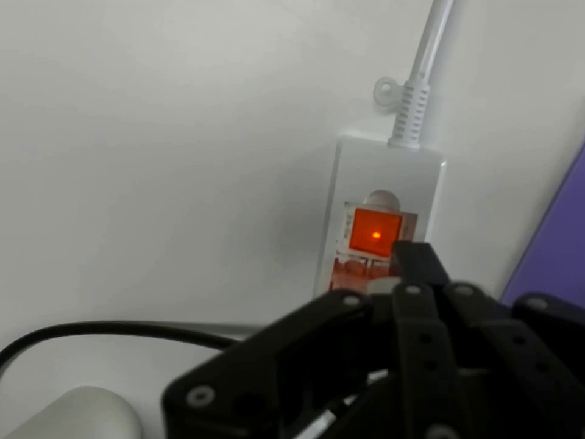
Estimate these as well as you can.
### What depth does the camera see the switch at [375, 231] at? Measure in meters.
The depth is 0.200 meters.

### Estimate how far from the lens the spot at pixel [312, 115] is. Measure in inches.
That's 9.0 inches.

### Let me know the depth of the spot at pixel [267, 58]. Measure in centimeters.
About 22.7 centimeters from the camera.

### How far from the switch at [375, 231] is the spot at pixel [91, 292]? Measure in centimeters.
They're about 17.7 centimeters apart.

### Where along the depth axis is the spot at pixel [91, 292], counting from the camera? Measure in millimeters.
The depth is 277 millimeters.

